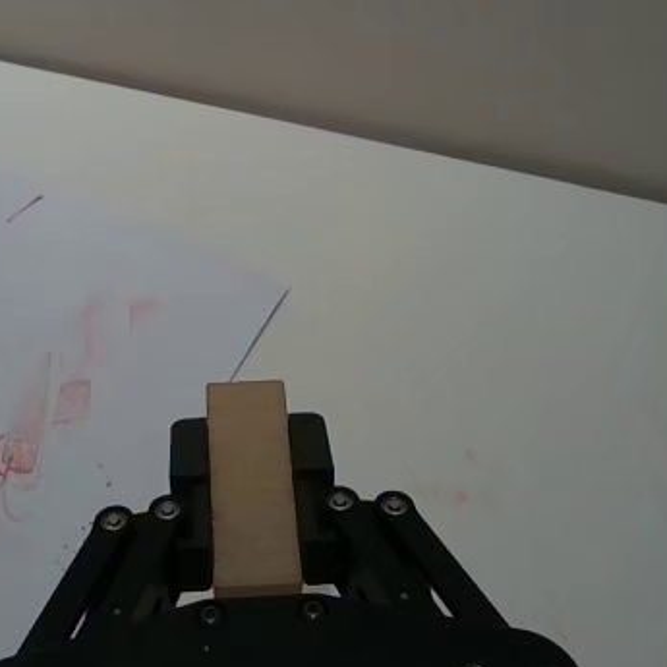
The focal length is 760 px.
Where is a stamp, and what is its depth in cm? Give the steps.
Pixel: (254, 484)
Edge pixels: (210, 491), (293, 487)
Apparent span = √((293 - 210)² + (491 - 487)²) = 83 px
Actual span ≈ 1.6 cm
Distance = focal length · actual span / apparent span = 760 · 1.6 / 83 = 14.7 cm
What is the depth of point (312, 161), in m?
0.380
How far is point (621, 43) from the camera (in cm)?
32.0
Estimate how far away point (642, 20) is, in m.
0.310
